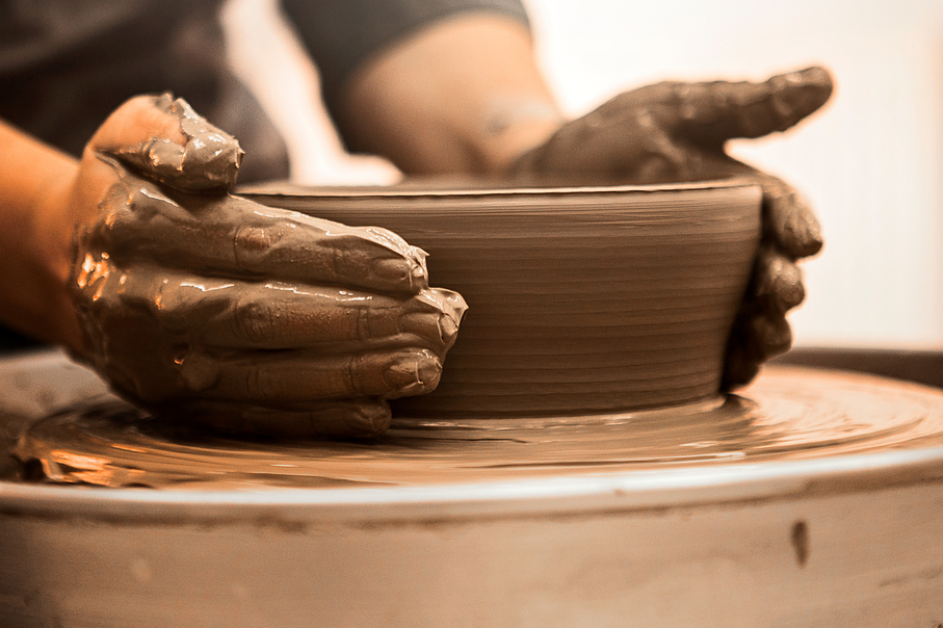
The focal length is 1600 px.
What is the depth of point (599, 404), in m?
0.76
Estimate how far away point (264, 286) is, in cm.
69.0
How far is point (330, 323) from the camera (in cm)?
68.0
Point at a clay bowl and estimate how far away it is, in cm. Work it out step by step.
Position in the image: (568, 285)
Edge pixels: (244, 194), (736, 308)
Span in pixels = √((736 − 244)² + (308 − 194)²) = 505 px
True span ≈ 23.5 cm
Distance from the camera = focal length × true span / span in pixels = 1600 × 23.5 / 505 = 74.5 cm
